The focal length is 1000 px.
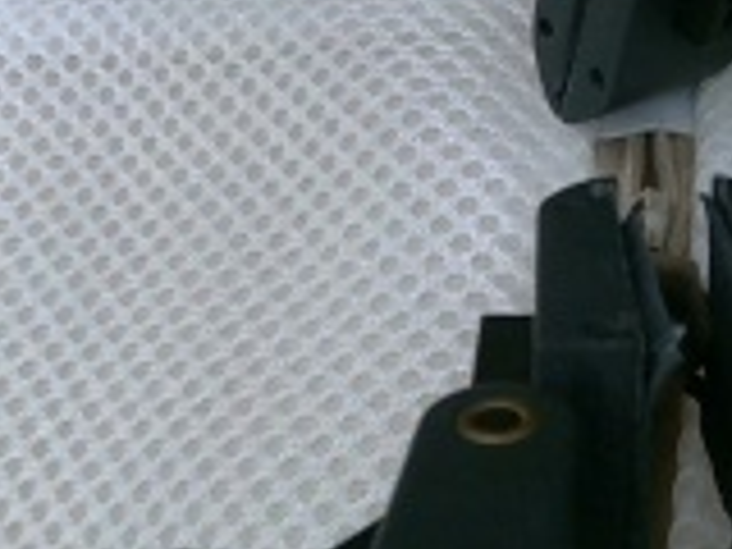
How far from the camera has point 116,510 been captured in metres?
0.14

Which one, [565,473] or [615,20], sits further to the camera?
[615,20]

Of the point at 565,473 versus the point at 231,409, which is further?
the point at 231,409

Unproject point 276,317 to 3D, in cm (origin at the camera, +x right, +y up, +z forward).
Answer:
(-1.1, -0.6, 14.1)

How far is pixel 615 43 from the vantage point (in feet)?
0.37

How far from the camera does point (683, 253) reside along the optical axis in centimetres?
10.8

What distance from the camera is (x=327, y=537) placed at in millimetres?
121

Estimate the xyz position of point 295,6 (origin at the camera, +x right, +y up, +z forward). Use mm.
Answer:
(-11, 42, 158)

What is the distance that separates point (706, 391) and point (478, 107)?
0.06 m

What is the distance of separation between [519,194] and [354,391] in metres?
0.03

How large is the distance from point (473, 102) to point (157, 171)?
0.160 feet

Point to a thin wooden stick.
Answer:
(661, 180)

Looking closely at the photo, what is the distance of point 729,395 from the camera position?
81 millimetres

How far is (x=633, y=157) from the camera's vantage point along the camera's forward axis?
12.8 centimetres

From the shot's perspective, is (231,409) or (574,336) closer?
(574,336)

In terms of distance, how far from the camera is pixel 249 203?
150 mm

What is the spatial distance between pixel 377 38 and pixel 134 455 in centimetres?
6.7

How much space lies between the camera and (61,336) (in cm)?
15.2
